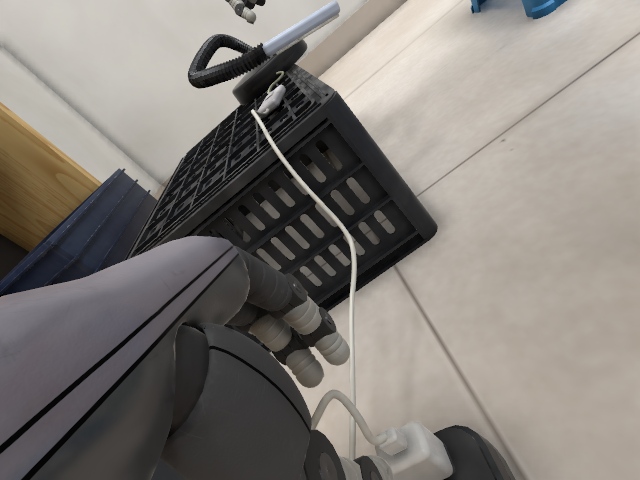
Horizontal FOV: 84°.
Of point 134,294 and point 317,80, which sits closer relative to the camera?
point 134,294

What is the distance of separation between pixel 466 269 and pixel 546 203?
3.68 inches

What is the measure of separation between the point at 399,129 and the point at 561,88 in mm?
249

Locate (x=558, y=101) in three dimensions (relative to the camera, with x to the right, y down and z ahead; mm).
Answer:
(274, -159, 409)

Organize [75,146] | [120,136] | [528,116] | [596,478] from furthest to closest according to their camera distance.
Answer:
[120,136] → [75,146] → [528,116] → [596,478]

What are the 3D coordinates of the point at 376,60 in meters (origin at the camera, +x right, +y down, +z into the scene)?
(0.162, -0.514, 1.018)

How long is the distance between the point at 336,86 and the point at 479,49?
1.789 feet

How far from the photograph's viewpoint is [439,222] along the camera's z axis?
0.399m

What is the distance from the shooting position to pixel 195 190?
42.8 cm

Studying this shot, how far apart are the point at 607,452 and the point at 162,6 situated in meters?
1.517

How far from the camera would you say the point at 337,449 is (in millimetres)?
293

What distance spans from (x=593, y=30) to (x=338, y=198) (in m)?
0.402

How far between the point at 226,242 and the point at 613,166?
347 mm

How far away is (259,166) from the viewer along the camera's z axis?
0.326 meters

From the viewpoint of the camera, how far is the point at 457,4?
2.925ft

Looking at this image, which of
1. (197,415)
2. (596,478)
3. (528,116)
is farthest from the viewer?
(528,116)

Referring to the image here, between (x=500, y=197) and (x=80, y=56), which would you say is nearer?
(x=500, y=197)

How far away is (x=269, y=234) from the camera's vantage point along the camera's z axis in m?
0.362

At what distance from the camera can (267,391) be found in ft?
0.251

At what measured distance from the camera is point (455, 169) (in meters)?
0.445

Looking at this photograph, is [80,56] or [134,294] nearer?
[134,294]

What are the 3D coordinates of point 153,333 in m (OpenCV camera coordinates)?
(-0.030, 0.017, 0.064)

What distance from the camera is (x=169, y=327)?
0.069m
